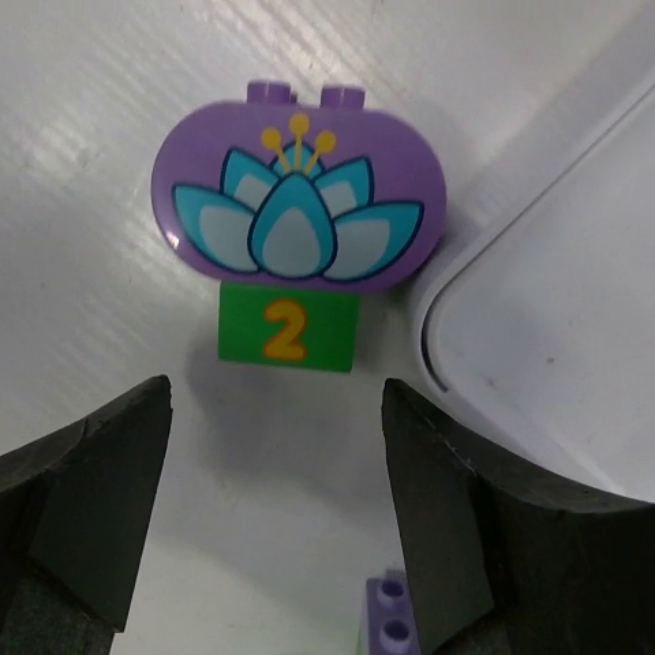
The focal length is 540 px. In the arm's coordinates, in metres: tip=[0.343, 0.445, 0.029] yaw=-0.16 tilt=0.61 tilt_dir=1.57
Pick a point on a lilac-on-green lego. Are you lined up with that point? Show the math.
Lilac-on-green lego: pixel (389, 621)
Where the gripper would land, going straight down: (279, 376)
Gap right in the picture: about 0.035 m
Gap up in the picture: about -0.072 m
Picture right, in the arm's axes = (cos(yaw), sin(yaw)) = (cos(-0.16), sin(-0.16)) = (0.987, -0.159)
Picture up, in the arm's axes = (-sin(yaw), cos(yaw)) = (0.159, 0.987)
Move = gap right * picture right + gap up * picture up = 0.035 * (0.987, -0.159) + (-0.072) * (0.159, 0.987) = (0.023, -0.077) m
New position = tip + move = (0.343, 0.445) + (0.023, -0.077) = (0.366, 0.368) m
Distance to move = sqrt(0.023^2 + (-0.077)^2) = 0.080 m
Lined up (within 0.02 m)? 0.080 >= 0.02, so no
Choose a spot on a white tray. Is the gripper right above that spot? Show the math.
White tray: pixel (565, 313)
Where the gripper would land, going straight down: (279, 376)
Gap right in the picture: about 0.078 m
Gap up in the picture: about 0.022 m
Picture right, in the arm's axes = (cos(yaw), sin(yaw)) = (cos(-0.16), sin(-0.16)) = (0.987, -0.159)
Picture up, in the arm's axes = (-sin(yaw), cos(yaw)) = (0.159, 0.987)
Move = gap right * picture right + gap up * picture up = 0.078 * (0.987, -0.159) + 0.022 * (0.159, 0.987) = (0.080, 0.009) m
New position = tip + move = (0.343, 0.445) + (0.080, 0.009) = (0.423, 0.454) m
Distance to move = sqrt(0.080^2 + 0.009^2) = 0.081 m
Lined up (within 0.02 m)? 0.081 >= 0.02, so no
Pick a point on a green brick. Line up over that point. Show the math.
Green brick: pixel (262, 330)
Where the gripper would land, going straight down: (279, 376)
Gap right in the picture: about 0.001 m
Gap up in the picture: about 0.024 m
Picture right, in the arm's axes = (cos(yaw), sin(yaw)) = (cos(-0.16), sin(-0.16)) = (0.987, -0.159)
Picture up, in the arm's axes = (-sin(yaw), cos(yaw)) = (0.159, 0.987)
Move = gap right * picture right + gap up * picture up = 0.001 * (0.987, -0.159) + 0.024 * (0.159, 0.987) = (0.005, 0.024) m
New position = tip + move = (0.343, 0.445) + (0.005, 0.024) = (0.348, 0.469) m
Distance to move = sqrt(0.005^2 + 0.024^2) = 0.025 m
Lined up to begin with (within 0.02 m)? 0.025 >= 0.02, so no
